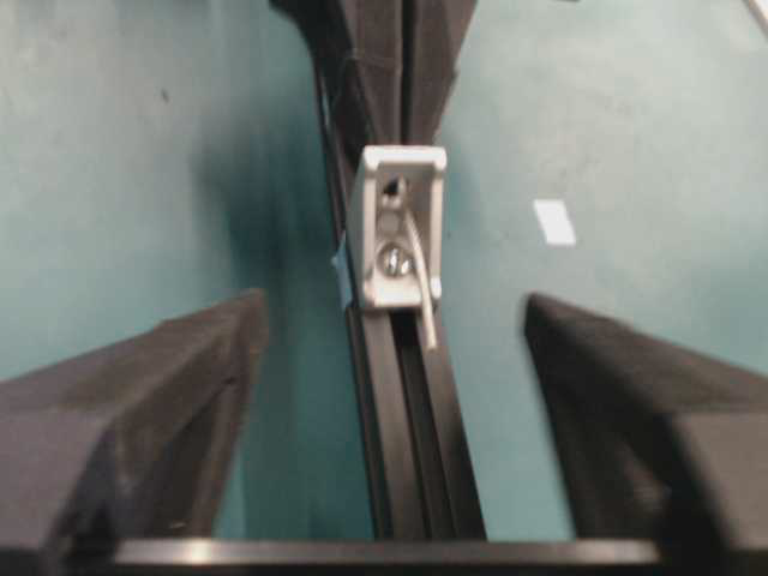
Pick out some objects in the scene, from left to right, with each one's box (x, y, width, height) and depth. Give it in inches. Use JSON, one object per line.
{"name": "silver metal bracket", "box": [347, 146, 99, 197], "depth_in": 7.3}
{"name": "white paper piece", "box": [533, 199, 43, 47], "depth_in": 10.1}

